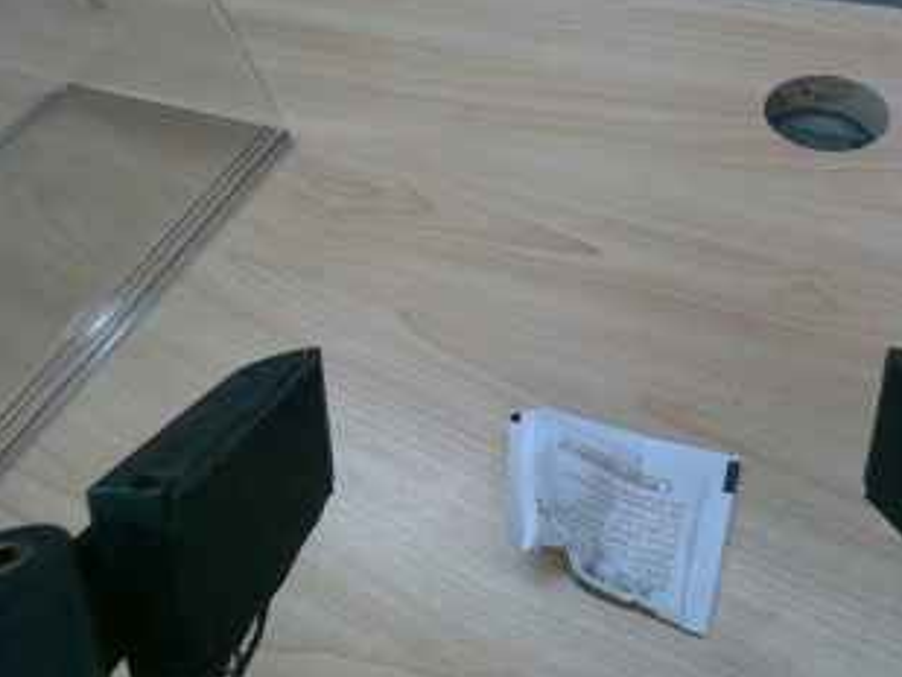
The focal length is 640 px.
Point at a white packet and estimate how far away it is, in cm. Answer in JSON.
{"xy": [620, 494], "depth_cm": 18.0}
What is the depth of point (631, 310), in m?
0.219
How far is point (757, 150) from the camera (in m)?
0.256
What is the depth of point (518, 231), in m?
0.245
